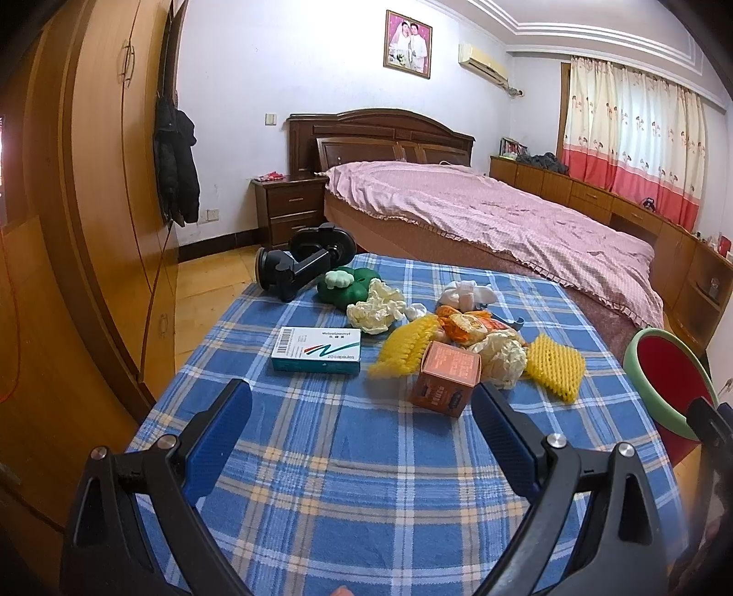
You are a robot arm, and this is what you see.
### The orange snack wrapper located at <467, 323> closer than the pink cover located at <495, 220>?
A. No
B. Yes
B

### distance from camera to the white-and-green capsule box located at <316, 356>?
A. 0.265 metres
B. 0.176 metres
A

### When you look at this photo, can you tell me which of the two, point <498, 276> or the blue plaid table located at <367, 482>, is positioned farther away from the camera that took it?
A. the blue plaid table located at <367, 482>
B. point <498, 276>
B

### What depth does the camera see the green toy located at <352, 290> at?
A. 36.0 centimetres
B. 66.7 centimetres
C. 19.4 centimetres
A

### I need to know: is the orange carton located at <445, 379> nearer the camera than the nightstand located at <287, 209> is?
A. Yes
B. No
A

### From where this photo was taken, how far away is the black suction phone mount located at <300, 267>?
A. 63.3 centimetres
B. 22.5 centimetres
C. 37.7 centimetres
C

